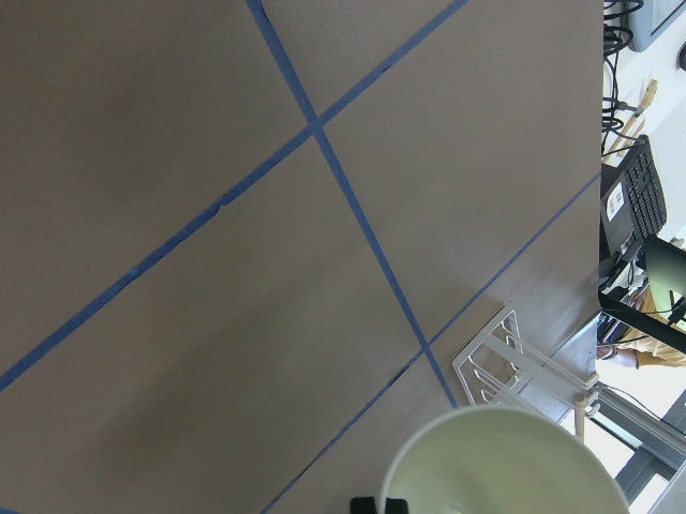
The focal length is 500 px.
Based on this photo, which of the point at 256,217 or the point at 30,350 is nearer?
the point at 30,350

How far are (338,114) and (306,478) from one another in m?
0.479

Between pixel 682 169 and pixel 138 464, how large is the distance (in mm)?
1447

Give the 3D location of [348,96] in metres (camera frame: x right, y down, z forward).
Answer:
(0.005, -0.139, 0.423)

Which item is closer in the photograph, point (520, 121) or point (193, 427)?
point (193, 427)

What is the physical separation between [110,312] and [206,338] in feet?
0.306

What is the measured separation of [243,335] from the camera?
475 mm

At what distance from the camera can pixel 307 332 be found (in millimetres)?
529

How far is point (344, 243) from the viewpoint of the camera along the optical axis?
1.644 feet

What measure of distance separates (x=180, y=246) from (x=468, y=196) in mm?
353

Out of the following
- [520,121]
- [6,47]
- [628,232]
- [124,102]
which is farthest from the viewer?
[628,232]

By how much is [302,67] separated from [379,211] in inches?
6.91

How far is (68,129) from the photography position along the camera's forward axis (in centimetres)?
30.5

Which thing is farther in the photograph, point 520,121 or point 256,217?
point 520,121

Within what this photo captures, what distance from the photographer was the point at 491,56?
1.667 feet

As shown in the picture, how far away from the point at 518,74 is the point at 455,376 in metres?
0.464

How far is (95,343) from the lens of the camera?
0.382 metres

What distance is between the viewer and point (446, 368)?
2.517ft

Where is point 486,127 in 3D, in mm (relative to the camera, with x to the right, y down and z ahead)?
(159, -147, 556)

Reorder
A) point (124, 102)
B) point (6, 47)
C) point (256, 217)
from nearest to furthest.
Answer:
point (6, 47)
point (124, 102)
point (256, 217)

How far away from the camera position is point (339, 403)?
628 millimetres

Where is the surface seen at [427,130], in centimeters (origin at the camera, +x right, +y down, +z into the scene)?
(8.4, -13.1, 50.1)

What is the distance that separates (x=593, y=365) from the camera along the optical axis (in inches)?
50.15
